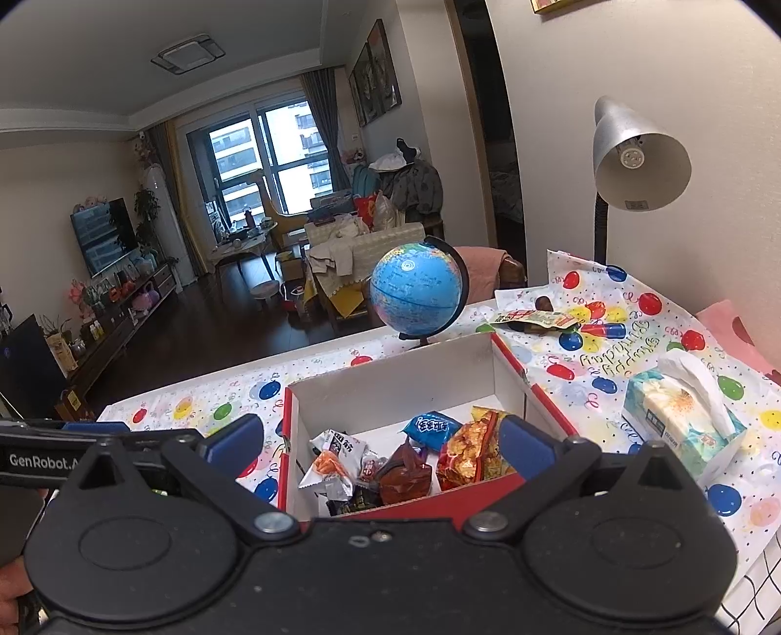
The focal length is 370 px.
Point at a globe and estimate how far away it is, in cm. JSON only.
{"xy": [419, 296], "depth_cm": 49.5}
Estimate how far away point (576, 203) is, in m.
0.880
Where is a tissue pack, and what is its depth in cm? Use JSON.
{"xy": [660, 406], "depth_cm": 32.0}
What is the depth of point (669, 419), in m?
0.301
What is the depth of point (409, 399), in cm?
49.5
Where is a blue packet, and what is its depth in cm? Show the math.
Location: (432, 428)
Endpoints: (423, 445), (440, 412)
Apparent size = √((440 - 423)² + (445 - 412)²) = 37 px
Actual size ≈ 4.5 cm
Depth = focal length × actual size / apparent size = 370 × 4.5 / 37 = 45.0 cm
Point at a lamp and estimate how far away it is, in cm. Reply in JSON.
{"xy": [641, 166], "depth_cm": 35.1}
